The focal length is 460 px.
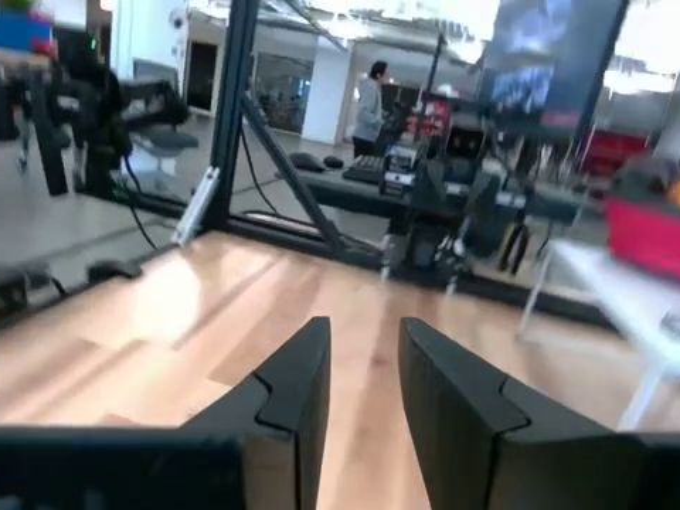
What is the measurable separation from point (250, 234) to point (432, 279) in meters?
0.314

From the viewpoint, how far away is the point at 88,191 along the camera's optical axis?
813 mm

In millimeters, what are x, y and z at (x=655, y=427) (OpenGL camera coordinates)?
(321, -176, -479)

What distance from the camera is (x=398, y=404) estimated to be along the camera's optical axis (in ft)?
1.379

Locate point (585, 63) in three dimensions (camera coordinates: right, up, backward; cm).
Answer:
(52.9, 41.4, -100.9)

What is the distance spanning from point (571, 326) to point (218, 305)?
1.712 feet

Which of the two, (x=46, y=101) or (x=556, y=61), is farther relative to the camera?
(x=556, y=61)

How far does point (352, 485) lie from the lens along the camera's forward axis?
1.036ft

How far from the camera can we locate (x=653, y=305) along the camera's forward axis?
407mm

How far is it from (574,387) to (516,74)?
0.981 m

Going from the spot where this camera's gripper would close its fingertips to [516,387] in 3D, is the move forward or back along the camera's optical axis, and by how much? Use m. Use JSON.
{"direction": "back", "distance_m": 0.038}

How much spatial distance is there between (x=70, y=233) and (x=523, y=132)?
262.9 centimetres

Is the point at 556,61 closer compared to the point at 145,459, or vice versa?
the point at 145,459

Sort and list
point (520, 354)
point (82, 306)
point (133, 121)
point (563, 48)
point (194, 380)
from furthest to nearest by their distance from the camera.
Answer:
1. point (563, 48)
2. point (133, 121)
3. point (520, 354)
4. point (82, 306)
5. point (194, 380)

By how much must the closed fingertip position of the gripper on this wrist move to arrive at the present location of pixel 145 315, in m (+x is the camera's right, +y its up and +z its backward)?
(-0.209, -0.044, -0.360)

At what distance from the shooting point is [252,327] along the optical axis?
1.632 ft

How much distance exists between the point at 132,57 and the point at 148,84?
3359 millimetres

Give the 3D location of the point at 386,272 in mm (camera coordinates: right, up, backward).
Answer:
(72, -28, -738)

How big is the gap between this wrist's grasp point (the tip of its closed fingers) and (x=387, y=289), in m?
0.589

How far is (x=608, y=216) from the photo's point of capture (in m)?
0.526

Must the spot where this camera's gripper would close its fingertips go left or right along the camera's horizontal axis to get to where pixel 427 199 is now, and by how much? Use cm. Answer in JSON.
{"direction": "right", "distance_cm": 9.7}

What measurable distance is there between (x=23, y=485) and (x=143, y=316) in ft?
1.544

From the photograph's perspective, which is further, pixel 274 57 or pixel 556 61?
pixel 274 57

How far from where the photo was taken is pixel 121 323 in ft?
1.458

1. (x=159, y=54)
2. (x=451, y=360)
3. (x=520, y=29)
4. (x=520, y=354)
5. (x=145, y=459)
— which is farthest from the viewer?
(x=159, y=54)

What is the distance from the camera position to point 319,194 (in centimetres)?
111.4

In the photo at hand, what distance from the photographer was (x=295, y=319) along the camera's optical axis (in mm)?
538
